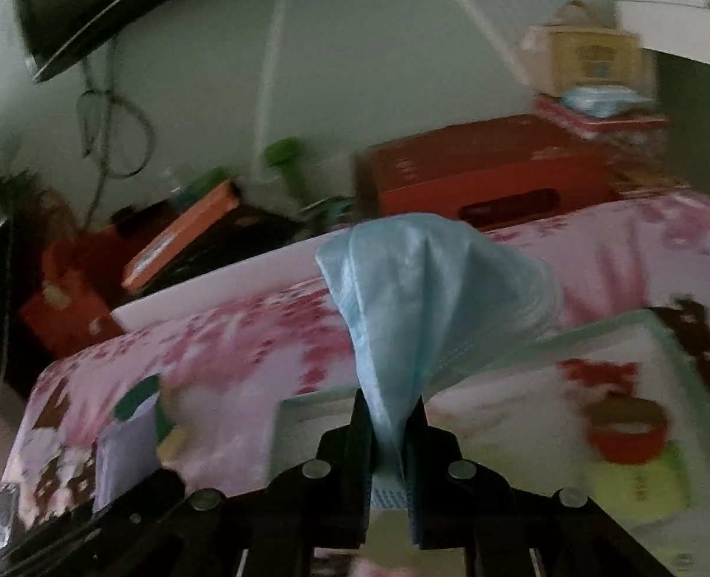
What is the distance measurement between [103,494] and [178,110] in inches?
27.05

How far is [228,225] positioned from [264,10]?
1.378 ft

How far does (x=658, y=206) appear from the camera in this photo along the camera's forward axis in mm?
316

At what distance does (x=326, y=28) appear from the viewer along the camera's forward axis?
51.6 centimetres

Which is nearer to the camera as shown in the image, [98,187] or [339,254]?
[339,254]

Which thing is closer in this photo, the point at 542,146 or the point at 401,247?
the point at 401,247

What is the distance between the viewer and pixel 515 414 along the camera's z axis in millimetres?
216

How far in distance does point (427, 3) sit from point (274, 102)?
33.4cm

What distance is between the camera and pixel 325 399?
0.258 metres

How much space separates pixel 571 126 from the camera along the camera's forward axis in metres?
0.470

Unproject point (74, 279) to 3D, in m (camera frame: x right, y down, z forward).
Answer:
(-0.467, -0.020, 0.466)

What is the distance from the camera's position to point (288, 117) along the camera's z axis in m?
0.616

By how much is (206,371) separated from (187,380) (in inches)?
0.99

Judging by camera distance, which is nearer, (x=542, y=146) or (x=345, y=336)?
(x=345, y=336)

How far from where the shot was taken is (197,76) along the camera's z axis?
0.553 metres

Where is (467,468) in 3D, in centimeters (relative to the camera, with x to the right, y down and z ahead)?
(2.5, 4.1, 7.2)

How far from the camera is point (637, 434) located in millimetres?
139

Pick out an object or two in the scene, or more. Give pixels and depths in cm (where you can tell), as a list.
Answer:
- blue face mask (424, 302): 9.4 cm
- clear-rimmed tray (683, 363)
